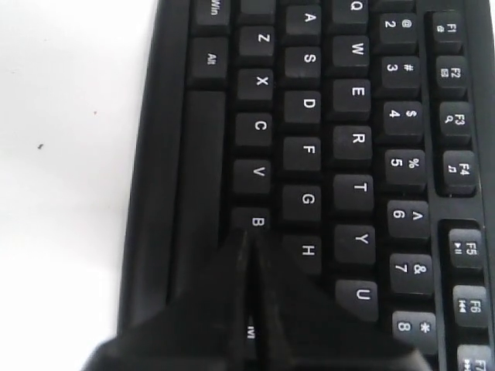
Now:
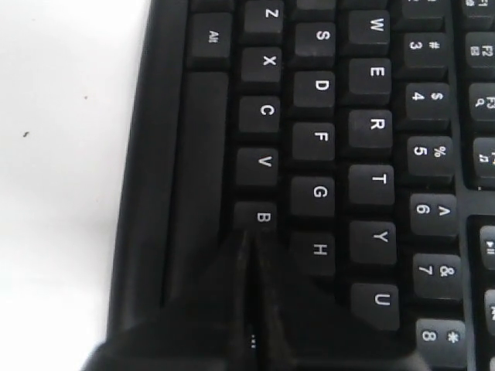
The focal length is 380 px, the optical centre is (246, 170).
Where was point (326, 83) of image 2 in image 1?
[313, 101]
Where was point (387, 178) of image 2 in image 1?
[367, 186]
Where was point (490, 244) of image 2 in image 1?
[458, 245]
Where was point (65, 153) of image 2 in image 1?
[75, 164]
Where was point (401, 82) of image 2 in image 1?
[379, 100]
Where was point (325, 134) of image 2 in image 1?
[312, 147]
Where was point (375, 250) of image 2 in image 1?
[357, 250]
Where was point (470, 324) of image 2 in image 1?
[441, 315]
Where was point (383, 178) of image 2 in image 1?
[363, 187]
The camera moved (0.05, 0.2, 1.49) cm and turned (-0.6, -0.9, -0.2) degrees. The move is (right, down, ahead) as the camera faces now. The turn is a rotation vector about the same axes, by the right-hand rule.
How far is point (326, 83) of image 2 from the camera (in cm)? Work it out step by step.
Same point in image 1: (313, 101)
Lens distortion: small
With the camera's turn undone = (313, 101) rotated by (0.6, 0.9, 0.2) degrees = (320, 97)
Disparity in y = 97 - 83 = 14 px
Pixels from centre = 97 - 170 = -73 px
Depth = (focal length · move down - pixels from centre · move ahead) / disparity = (380 · 0.2 - (-73) · 1.49) / 14 = (76 - (-108.77)) / 14 = 184.77 / 14 = 13.2 cm
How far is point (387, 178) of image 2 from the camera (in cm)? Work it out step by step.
Same point in image 1: (367, 186)
Lens distortion: small
With the camera's turn undone = (367, 186) rotated by (0.6, 0.9, 0.2) degrees = (374, 183)
Disparity in x = 374 - 387 = -13 px
Pixels from centre = 374 - 246 = 128 px
Depth = (focal length · move right - pixels from centre · move ahead) / disparity = (380 · 0.05 - 128 · 1.49) / (-13) = (19 - 190.72) / (-13) = -171.72 / (-13) = 13.2 cm
